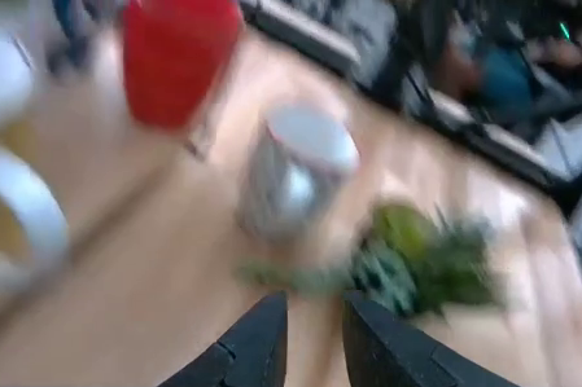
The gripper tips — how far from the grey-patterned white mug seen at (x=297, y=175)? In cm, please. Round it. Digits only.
21
